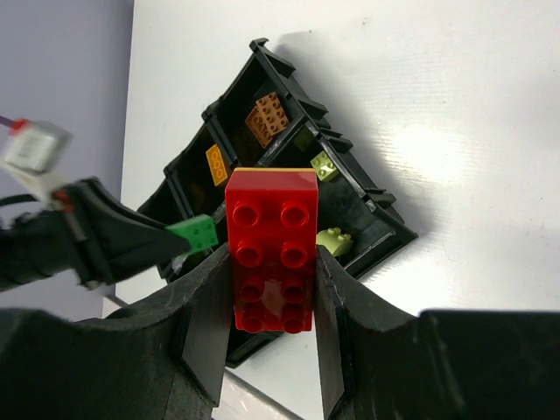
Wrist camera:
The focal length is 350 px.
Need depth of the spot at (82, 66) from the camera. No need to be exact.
73 cm.
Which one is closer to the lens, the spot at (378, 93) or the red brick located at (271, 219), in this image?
The red brick located at (271, 219).
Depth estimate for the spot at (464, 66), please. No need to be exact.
36 cm.
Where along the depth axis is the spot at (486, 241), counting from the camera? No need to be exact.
35 cm.
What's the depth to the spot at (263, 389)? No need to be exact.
54 cm.
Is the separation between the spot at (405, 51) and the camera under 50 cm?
Yes.
